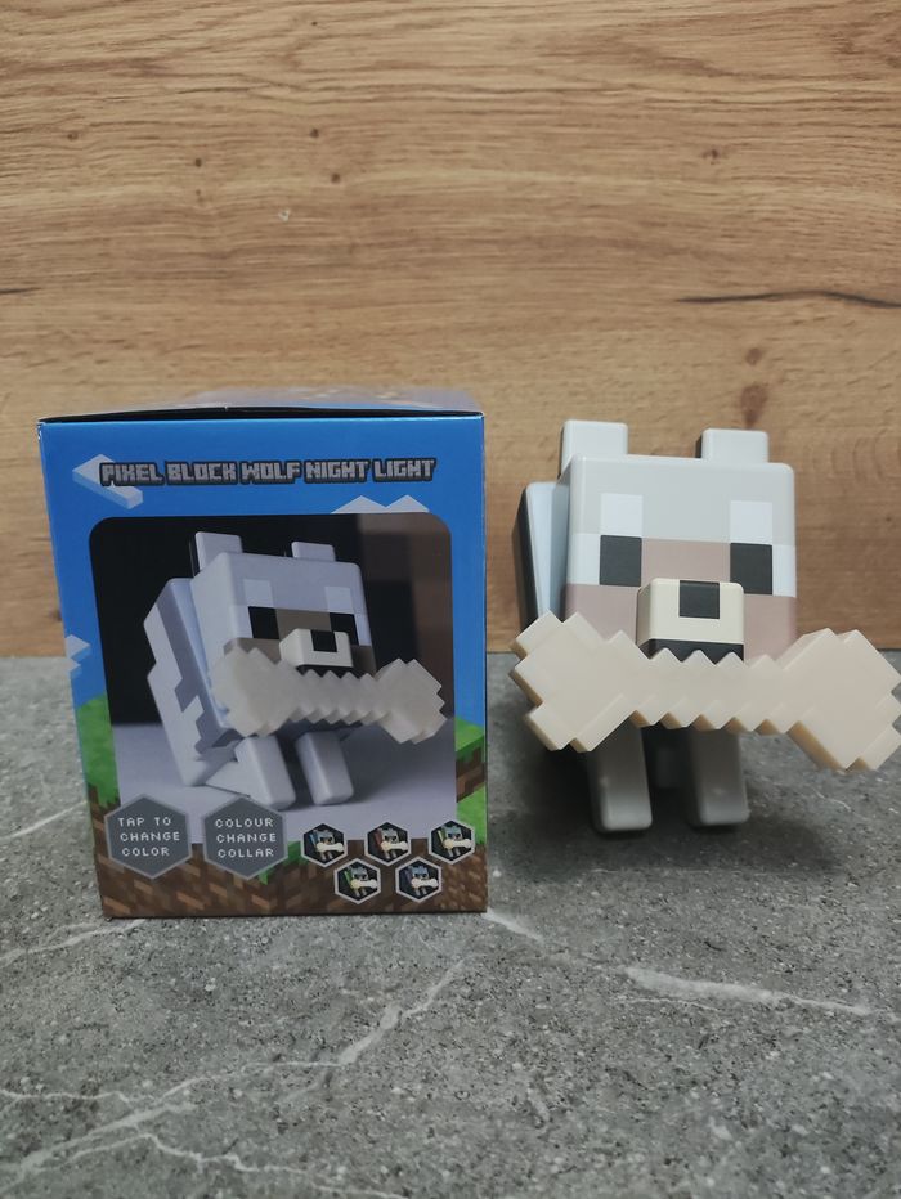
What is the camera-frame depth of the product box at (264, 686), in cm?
31.9
